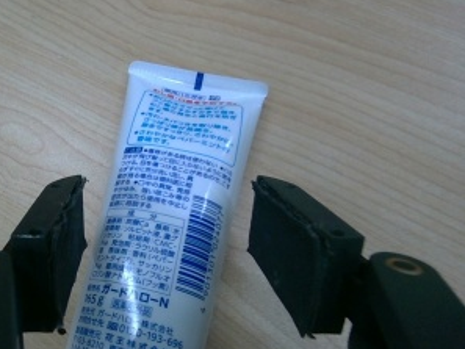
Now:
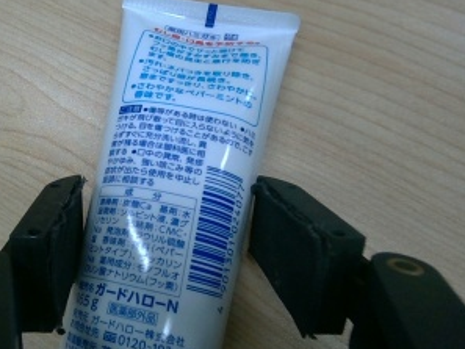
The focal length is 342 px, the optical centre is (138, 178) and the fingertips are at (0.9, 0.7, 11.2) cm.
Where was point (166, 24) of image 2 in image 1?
[163, 86]
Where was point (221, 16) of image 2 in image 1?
[207, 82]
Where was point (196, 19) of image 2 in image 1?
[187, 83]
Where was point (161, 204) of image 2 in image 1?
[156, 222]
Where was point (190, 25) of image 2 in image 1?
[182, 88]
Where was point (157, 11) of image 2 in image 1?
[156, 76]
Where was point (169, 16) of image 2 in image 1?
[166, 80]
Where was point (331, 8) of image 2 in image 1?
[293, 79]
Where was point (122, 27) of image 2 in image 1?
[128, 87]
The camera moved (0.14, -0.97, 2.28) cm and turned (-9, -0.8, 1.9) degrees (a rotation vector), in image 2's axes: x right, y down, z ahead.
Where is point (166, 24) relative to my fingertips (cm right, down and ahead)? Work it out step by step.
Match in image 1: (163, 86)
Lens distortion: small
Without the rotation = (163, 86) rotated by (9, 0.8, -1.9) degrees = (165, 24)
Shift in x = 165 − 166 = -1 px, too small to triangulate
Depth ≈ 11.7 cm
Right of the camera = (x − centre x) × depth ÷ focal length = (166 − 138) × 11.7 ÷ 342 = 1.0 cm
Down from the camera = (y − centre y) × depth ÷ focal length = (24 − 178) × 11.7 ÷ 342 = -5.3 cm
From the fingertips = (right, down, depth) − fingertips = (1.0, -5.3, 11.7) − (0.9, 0.7, 11.2) = (0.1, -6.0, 0.5) cm
If I closed now, would that point be between the fingertips? no
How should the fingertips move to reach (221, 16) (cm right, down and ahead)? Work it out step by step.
Match in image 1: (207, 82)
Lens distortion: small
Without the rotation = (207, 82) rotated by (9, 0.8, -1.9) degrees = (212, 18)
Shift in x = 212 − 221 = -9 px, too small to triangulate
Depth ≈ 11.8 cm
Right of the camera = (x − centre x) × depth ÷ focal length = (221 − 138) × 11.8 ÷ 342 = 2.9 cm
Down from the camera = (y − centre y) × depth ÷ focal length = (16 − 178) × 11.8 ÷ 342 = -5.6 cm
From the fingertips = (right, down, depth) − fingertips = (2.9, -5.6, 11.8) − (0.9, 0.7, 11.2) = (2.0, -6.3, 0.6) cm
If I closed now, would that point be between the fingertips? no
